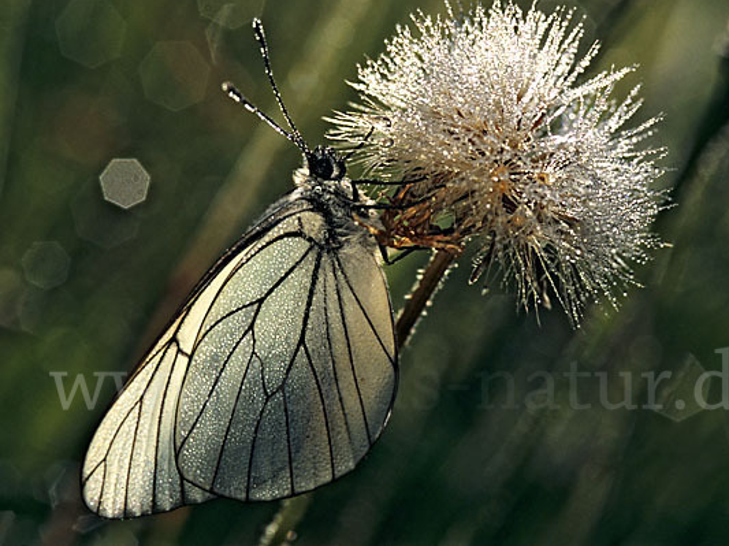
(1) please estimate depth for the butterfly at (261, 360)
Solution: 11.7 centimeters
